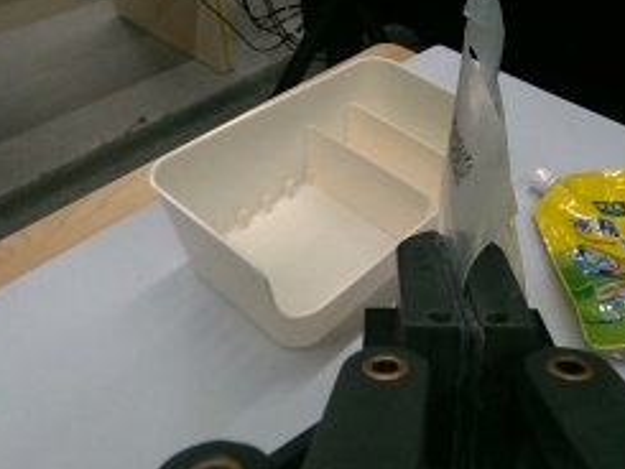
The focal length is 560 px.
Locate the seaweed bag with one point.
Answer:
(473,159)

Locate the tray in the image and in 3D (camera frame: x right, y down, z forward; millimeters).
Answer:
(294, 202), at (-14, -27, 480)

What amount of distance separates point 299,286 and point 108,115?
4.523 ft

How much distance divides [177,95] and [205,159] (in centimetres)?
136.8

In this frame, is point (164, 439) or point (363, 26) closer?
point (164, 439)

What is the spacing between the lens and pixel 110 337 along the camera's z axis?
400 mm

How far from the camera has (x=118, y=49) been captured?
1879mm

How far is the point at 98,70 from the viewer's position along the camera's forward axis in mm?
1798

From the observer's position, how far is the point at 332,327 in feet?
1.25

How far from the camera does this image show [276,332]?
0.37 metres

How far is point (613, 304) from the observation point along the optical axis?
0.36 metres

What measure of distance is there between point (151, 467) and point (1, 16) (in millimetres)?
1272

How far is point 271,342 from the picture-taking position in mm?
388

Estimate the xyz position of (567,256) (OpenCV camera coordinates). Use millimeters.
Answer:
(198, 17, 407)

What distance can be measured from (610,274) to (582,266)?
2.1 centimetres

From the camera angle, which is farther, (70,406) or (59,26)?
(59,26)

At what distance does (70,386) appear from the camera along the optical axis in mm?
375

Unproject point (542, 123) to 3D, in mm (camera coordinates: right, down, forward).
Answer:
(242, -118, 561)

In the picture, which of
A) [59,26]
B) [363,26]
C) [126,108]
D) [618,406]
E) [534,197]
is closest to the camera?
[618,406]
